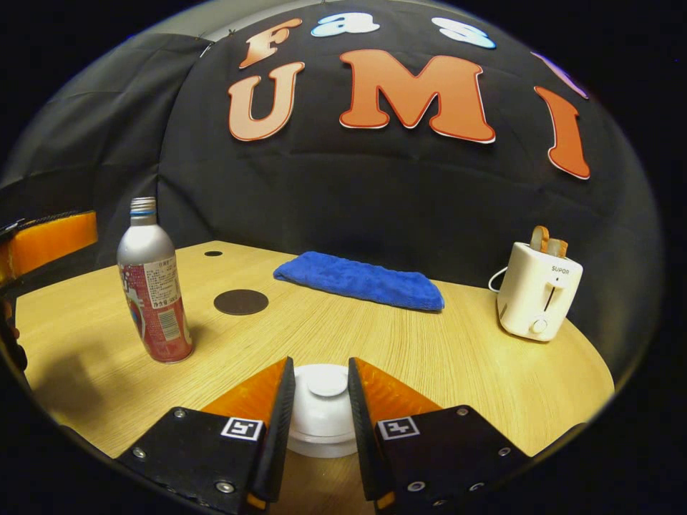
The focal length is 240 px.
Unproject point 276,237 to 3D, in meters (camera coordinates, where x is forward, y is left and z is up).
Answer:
(0.649, 0.196, 0.067)

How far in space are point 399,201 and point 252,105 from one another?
1.933 feet

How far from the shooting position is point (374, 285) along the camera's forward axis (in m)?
0.453

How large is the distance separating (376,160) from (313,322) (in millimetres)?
421

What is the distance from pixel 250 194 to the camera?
632 mm

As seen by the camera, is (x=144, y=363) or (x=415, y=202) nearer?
(x=144, y=363)

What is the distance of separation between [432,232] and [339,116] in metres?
0.401

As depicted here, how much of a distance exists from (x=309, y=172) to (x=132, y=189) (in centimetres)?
80.7

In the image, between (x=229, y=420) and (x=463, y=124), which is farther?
(x=463, y=124)

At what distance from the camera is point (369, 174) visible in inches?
19.90

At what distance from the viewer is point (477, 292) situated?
1.589ft

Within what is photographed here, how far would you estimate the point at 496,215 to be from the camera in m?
0.424

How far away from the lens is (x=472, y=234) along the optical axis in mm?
466

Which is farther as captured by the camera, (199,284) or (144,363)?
(199,284)

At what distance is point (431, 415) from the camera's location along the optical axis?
0.220 feet

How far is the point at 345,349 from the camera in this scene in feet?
0.901

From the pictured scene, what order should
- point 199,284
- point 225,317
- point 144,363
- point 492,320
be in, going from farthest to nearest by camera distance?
point 199,284 → point 492,320 → point 225,317 → point 144,363

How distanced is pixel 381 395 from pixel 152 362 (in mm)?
263

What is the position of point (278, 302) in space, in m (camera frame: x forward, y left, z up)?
(0.381, 0.114, -0.089)

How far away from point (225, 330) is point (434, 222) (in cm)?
47.9

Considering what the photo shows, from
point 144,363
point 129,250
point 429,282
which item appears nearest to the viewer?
point 129,250

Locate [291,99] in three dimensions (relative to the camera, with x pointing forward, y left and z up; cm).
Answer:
(49.7, 13.3, 52.1)

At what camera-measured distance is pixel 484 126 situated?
35.0 cm
